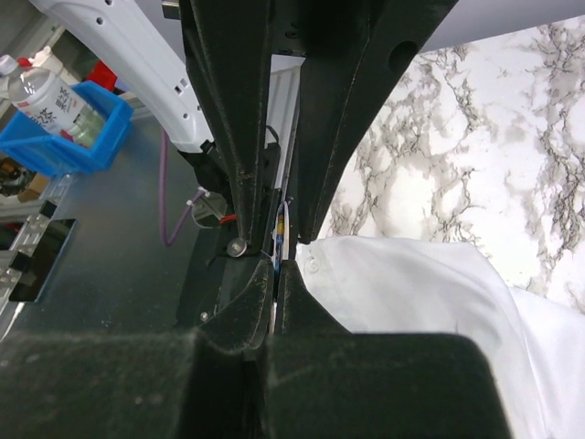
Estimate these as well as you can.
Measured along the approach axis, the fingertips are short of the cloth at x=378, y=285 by 57 mm.
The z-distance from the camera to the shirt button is 274 mm.
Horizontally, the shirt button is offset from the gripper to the right.
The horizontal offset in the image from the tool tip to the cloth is 71 mm to the right.
